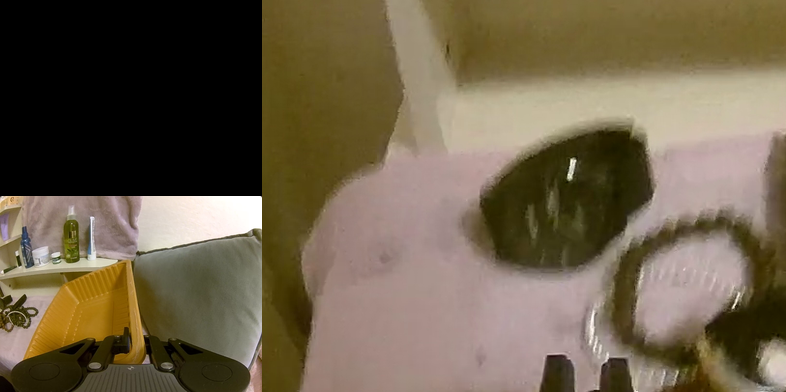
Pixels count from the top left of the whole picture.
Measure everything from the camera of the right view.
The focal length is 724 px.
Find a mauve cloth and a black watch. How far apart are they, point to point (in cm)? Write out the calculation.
Mauve cloth: pixel (436, 322), depth ≈ 24.2 cm
Black watch: pixel (567, 206), depth ≈ 25.0 cm
Difference across the image ≈ 6.0 cm
Depth difference = 25.0 - 24.2 = 0.8 cm
Distance = √(difference across the image² + depth difference²) = √(6.0² + 0.8²) = 6.1 cm
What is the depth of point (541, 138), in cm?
33.1
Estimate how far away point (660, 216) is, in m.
0.28
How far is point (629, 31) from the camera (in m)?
0.39
